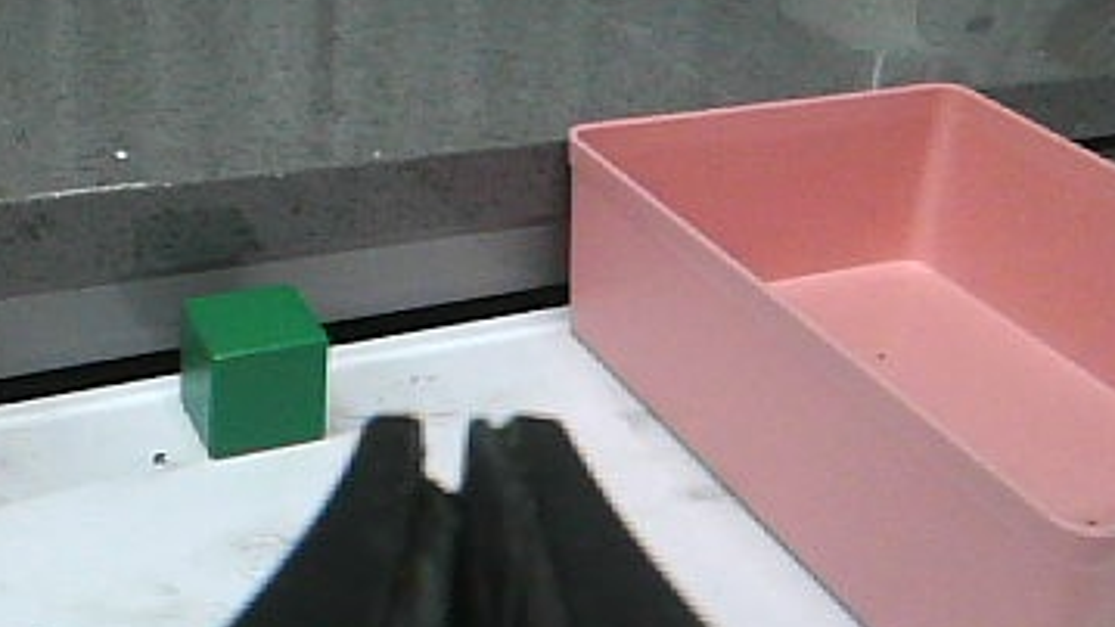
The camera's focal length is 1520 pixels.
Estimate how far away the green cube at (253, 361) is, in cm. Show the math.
True span ≈ 6.5 cm
Edges: (242, 290), (268, 446)
Apparent span = √((268 - 242)² + (446 - 290)²) = 158 px
Distance from the camera = focal length × true span / apparent span = 1520 × 6.5 / 158 = 62.5 cm
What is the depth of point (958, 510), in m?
0.491
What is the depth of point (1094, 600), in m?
0.458
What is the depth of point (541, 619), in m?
0.085
